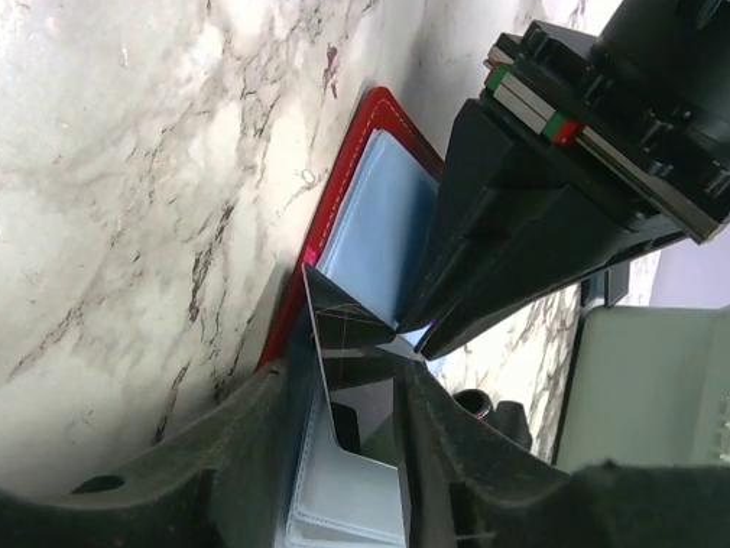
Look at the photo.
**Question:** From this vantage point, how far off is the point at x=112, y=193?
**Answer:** Roughly 0.117 m.

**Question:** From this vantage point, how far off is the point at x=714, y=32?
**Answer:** Roughly 0.141 m.

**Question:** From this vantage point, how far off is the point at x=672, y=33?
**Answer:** Roughly 0.147 m.

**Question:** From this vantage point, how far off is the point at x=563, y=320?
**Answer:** Roughly 0.397 m.

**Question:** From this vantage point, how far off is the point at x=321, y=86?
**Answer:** Roughly 0.166 m.

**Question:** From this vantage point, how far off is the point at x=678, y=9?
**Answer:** Roughly 0.145 m.

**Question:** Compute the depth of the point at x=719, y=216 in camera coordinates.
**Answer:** Roughly 0.132 m.

